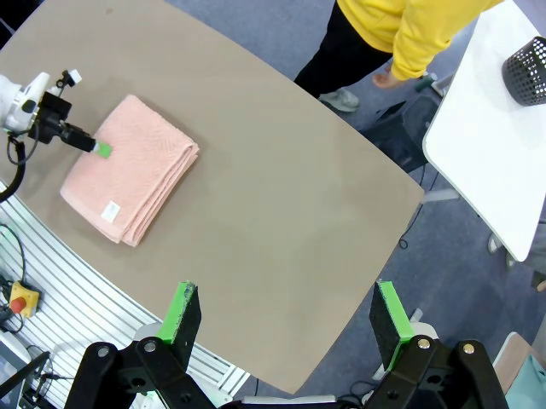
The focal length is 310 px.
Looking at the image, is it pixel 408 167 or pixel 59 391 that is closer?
pixel 59 391

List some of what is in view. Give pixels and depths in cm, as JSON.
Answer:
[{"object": "towel", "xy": [128, 179], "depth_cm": 54.9}]

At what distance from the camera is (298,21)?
63.90 inches

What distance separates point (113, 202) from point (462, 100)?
97.1 centimetres

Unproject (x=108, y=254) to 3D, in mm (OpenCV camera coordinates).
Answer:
(-350, 95, 586)

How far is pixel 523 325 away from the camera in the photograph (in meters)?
1.871

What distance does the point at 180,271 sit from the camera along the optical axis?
0.612 meters

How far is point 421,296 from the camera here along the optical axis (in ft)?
5.562

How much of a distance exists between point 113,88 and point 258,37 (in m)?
1.230

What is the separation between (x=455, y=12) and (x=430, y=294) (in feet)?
5.480

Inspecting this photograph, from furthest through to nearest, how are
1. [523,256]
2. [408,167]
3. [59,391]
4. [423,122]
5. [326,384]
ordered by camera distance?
[326,384] > [408,167] > [423,122] > [523,256] > [59,391]

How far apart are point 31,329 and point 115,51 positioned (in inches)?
31.68

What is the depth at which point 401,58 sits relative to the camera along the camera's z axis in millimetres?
661

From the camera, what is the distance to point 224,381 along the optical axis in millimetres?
747

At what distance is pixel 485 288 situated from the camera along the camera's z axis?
70.45 inches

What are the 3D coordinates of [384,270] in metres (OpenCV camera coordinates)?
(0.625, 0.347, 1.658)

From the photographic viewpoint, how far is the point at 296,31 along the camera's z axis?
1618 millimetres

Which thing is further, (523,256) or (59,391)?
(523,256)
